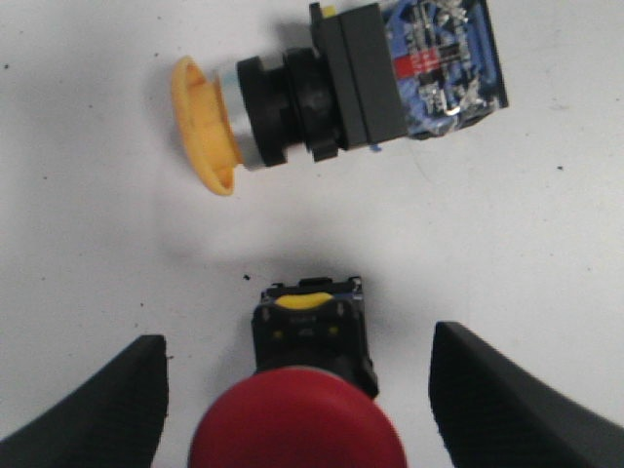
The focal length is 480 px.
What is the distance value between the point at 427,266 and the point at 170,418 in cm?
9.8

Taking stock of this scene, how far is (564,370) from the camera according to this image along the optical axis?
0.490 feet

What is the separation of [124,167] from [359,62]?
0.270ft

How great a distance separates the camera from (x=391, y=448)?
79 mm

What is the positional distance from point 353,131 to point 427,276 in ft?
0.19

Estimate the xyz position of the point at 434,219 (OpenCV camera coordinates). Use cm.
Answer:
(3.7, 0.2, 14.6)

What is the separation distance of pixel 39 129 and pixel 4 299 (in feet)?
0.19

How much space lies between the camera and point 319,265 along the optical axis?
0.15 metres

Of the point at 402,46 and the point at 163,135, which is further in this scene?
the point at 163,135

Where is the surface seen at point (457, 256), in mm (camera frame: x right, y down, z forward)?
(44, 14, 147)

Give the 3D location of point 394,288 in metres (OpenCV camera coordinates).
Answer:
(0.026, 0.024, 0.149)

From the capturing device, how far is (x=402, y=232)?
14.7 cm

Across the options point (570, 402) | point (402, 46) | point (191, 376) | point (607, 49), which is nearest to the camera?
point (570, 402)

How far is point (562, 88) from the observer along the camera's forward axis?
13.9 cm

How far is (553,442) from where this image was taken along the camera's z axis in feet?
0.22

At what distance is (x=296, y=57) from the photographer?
119 mm

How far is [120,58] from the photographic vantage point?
14.6 cm

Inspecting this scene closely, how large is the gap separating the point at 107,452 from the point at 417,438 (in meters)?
0.11

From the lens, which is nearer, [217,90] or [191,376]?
[217,90]

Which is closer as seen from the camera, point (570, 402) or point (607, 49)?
point (570, 402)

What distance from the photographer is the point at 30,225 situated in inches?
6.07

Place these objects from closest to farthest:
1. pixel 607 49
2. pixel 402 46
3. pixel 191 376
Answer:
pixel 402 46
pixel 607 49
pixel 191 376

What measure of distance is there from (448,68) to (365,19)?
0.075 ft
